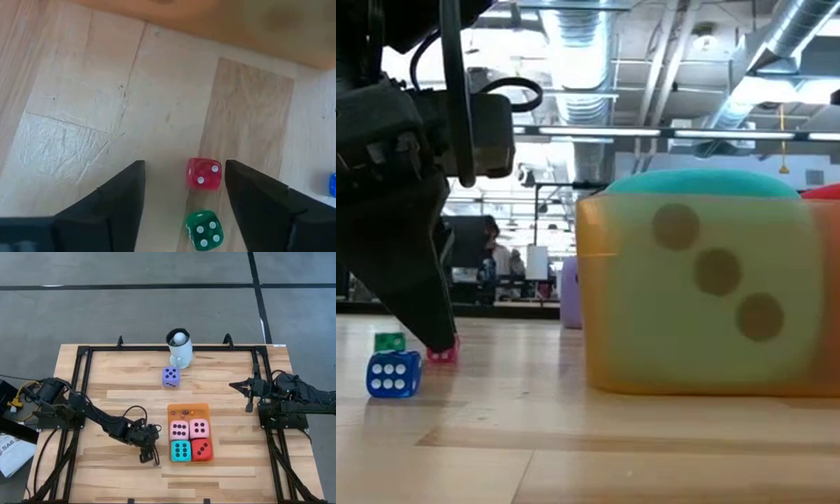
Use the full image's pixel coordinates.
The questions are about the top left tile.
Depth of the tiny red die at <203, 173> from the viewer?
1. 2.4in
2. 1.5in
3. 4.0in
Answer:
3
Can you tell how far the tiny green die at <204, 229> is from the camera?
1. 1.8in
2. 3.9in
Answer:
2
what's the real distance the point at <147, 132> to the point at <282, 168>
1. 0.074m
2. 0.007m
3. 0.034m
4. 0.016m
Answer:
1
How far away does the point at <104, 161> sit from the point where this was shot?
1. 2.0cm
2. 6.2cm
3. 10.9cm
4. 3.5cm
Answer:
3
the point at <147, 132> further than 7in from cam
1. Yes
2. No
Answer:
2
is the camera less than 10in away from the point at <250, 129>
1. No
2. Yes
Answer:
2
